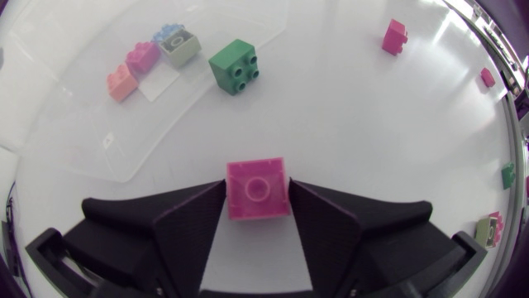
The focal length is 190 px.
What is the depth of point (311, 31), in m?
0.18
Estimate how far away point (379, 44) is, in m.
0.17
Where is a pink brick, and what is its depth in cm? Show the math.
Position in the image: (258, 177)
Opposite edges: (226, 193), (286, 186)
Apparent span = sqrt((286 - 226)**2 + (193 - 186)**2) = 60 px
Real span ~ 3.2 cm
Depth = focal length * real span / apparent span = 190 * 3.2 / 60 = 10.1 cm
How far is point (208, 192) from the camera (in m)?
0.08
